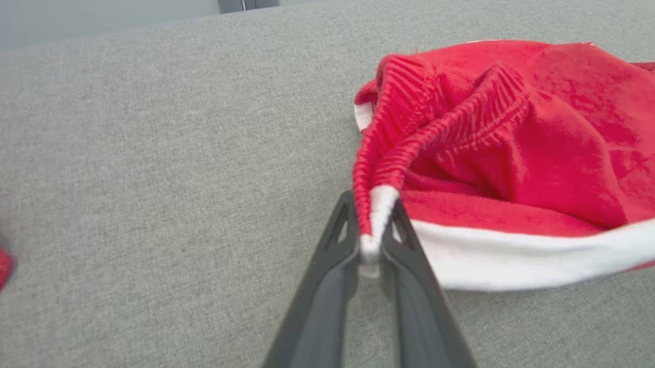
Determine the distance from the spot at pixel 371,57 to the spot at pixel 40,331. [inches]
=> 11.1 inches.
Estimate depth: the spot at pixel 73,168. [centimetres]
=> 21.7 centimetres.
